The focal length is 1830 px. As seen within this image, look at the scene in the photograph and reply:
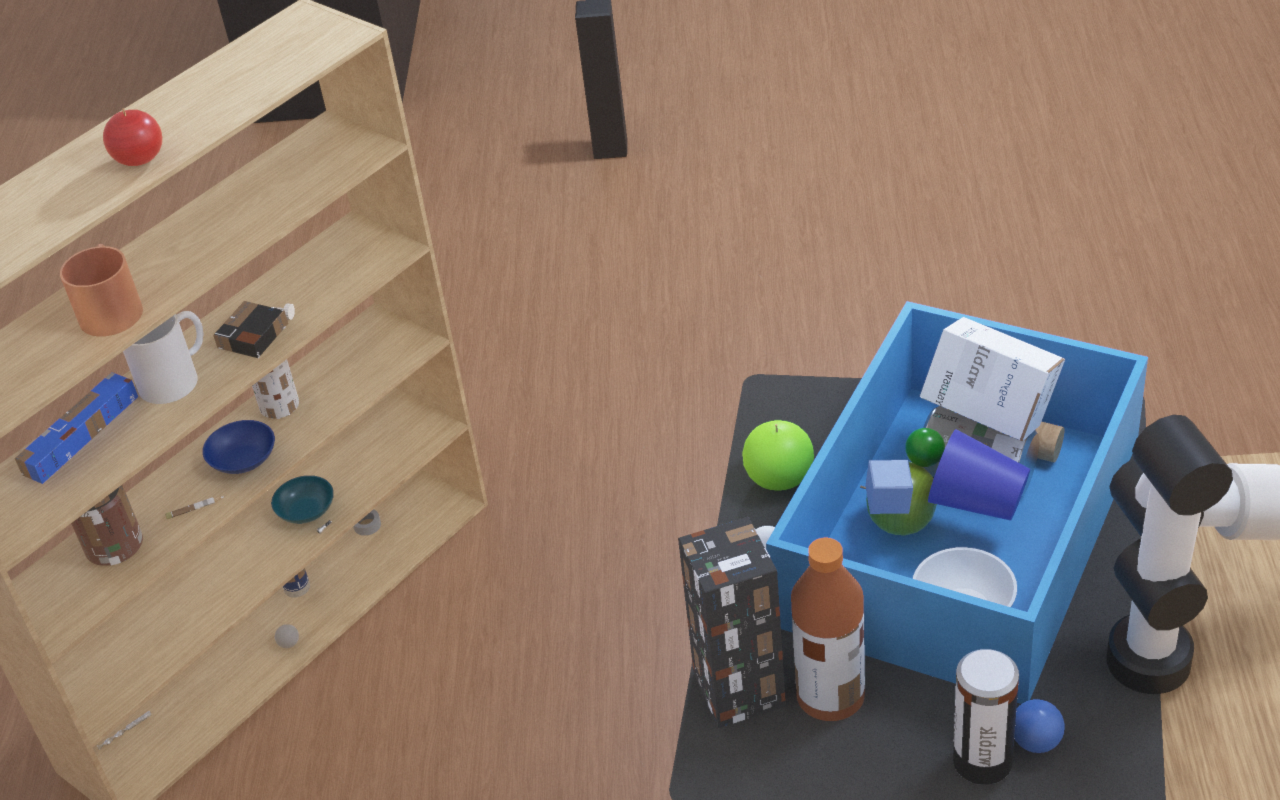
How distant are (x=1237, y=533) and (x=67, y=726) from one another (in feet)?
5.792

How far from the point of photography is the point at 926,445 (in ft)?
5.999

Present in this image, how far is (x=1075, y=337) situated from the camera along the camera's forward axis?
3.446 m

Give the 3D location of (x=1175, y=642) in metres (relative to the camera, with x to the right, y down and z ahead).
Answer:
(0.494, 0.224, 1.686)

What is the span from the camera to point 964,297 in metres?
3.561

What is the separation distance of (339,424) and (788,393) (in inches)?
40.80

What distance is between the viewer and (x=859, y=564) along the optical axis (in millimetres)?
1695

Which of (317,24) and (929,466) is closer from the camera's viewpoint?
(929,466)

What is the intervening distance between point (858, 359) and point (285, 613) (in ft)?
3.812

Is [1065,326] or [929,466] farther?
[1065,326]

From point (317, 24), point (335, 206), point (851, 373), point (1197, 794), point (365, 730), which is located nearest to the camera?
point (1197, 794)

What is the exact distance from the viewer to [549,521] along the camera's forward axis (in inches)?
126.74

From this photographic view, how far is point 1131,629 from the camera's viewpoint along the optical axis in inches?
66.37

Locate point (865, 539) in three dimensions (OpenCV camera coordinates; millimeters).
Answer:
(232, 143, 1875)

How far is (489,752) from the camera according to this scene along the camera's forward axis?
2.861 meters

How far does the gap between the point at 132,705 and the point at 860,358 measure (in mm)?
1482

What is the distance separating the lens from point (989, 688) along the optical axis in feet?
5.114
